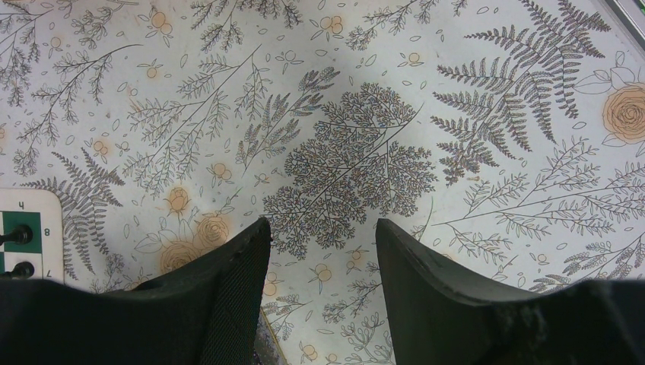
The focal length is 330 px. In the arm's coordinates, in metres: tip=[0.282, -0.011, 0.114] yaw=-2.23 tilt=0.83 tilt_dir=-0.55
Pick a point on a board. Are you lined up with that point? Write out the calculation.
Board: pixel (30, 207)
Spot straight below the gripper: (341, 201)
Gap right in the image: about -0.276 m
Gap up in the image: about -0.008 m
Image right, in the arm's axes = (cos(yaw), sin(yaw)) = (cos(-2.23), sin(-2.23)) = (-0.612, -0.790)
Image up, in the arm's axes = (-sin(yaw), cos(yaw)) = (0.790, -0.612)
Move = gap right * image right + gap up * image up = -0.276 * (-0.612, -0.790) + (-0.008) * (0.790, -0.612) = (0.163, 0.223) m
Goal = tip + move = (0.282, -0.011) + (0.163, 0.223) = (0.445, 0.212) m
Length of the move = sqrt(0.163^2 + 0.223^2) = 0.276 m
Lined up (within 0.02 m)? 0.276 >= 0.02, so no
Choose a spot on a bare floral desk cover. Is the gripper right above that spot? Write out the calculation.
Bare floral desk cover: pixel (321, 114)
Spot straight below the gripper: (341, 201)
Gap right in the image: about -0.016 m
Gap up in the image: about 0.068 m
Image right, in the arm's axes = (cos(yaw), sin(yaw)) = (cos(-2.23), sin(-2.23)) = (-0.612, -0.790)
Image up, in the arm's axes = (-sin(yaw), cos(yaw)) = (0.790, -0.612)
Move = gap right * image right + gap up * image up = -0.016 * (-0.612, -0.790) + 0.068 * (0.790, -0.612) = (0.064, -0.029) m
Goal = tip + move = (0.282, -0.011) + (0.064, -0.029) = (0.346, -0.040) m
Length of the move = sqrt(0.064^2 + (-0.029)^2) = 0.070 m
Lined up (within 0.02 m)? 0.070 >= 0.02, so no
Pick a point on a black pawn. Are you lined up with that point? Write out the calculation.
Black pawn: pixel (20, 236)
Spot straight below the gripper: (341, 201)
Gap right in the image: about -0.282 m
Gap up in the image: about -0.033 m
Image right, in the arm's axes = (cos(yaw), sin(yaw)) = (cos(-2.23), sin(-2.23)) = (-0.612, -0.790)
Image up, in the arm's axes = (-sin(yaw), cos(yaw)) = (0.790, -0.612)
Move = gap right * image right + gap up * image up = -0.282 * (-0.612, -0.790) + (-0.033) * (0.790, -0.612) = (0.147, 0.243) m
Goal = tip + move = (0.282, -0.011) + (0.147, 0.243) = (0.429, 0.232) m
Length of the move = sqrt(0.147^2 + 0.243^2) = 0.284 m
Lined up (within 0.02 m)? 0.284 >= 0.02, so no
